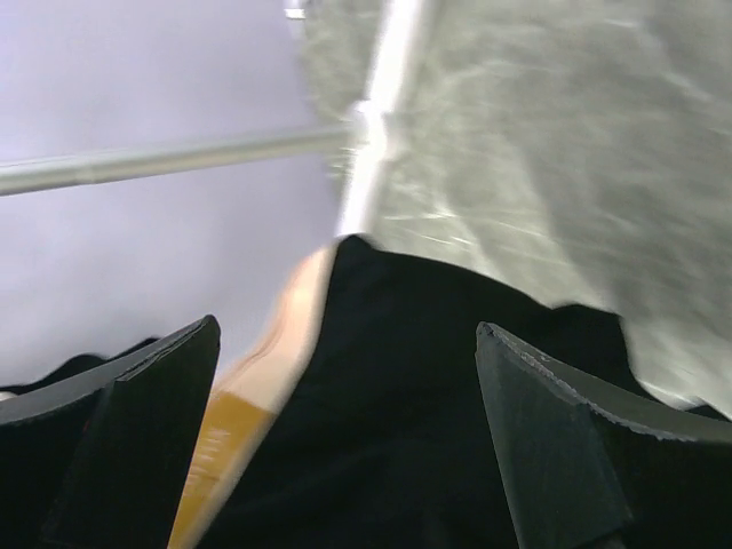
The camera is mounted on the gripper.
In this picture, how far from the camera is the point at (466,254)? 37.7 centimetres, roughly.
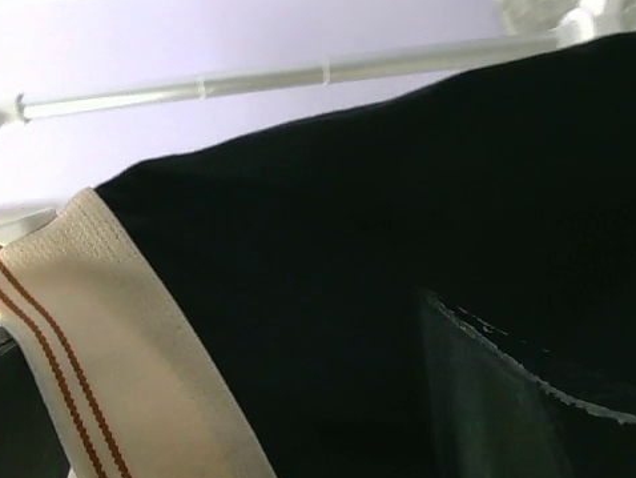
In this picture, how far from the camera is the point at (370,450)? 13.1 centimetres, roughly.
